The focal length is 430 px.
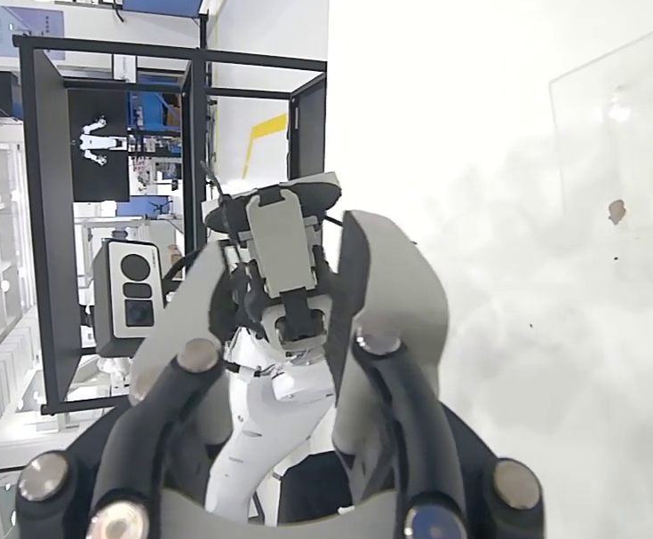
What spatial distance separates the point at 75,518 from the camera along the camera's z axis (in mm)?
68

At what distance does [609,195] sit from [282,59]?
892 mm

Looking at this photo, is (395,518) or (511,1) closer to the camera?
(395,518)

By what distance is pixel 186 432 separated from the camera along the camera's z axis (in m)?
0.080

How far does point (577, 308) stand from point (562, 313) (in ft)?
0.040

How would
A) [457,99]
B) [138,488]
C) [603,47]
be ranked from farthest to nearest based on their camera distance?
[457,99] > [603,47] > [138,488]

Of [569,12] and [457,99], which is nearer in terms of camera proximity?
[569,12]

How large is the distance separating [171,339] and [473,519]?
66 mm

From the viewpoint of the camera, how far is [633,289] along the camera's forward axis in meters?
0.248

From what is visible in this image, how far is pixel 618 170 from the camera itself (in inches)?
9.72

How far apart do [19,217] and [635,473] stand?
5.860m

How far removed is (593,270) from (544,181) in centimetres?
6.6

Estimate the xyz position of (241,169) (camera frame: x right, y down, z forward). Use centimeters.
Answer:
(-69.7, -77.0, 331.9)

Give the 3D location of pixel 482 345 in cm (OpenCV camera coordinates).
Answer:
(12.5, 6.3, 36.7)

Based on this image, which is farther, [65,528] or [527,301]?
[527,301]

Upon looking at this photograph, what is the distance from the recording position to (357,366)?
0.087 metres

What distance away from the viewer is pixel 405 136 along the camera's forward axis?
439mm

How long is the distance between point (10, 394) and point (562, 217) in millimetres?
5569

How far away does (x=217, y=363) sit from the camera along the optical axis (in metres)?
0.088

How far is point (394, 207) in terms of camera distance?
0.469 metres

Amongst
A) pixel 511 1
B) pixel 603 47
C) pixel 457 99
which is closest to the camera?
pixel 603 47

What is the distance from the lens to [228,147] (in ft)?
11.982

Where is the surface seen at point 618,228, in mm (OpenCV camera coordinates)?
(167, -22, 252)
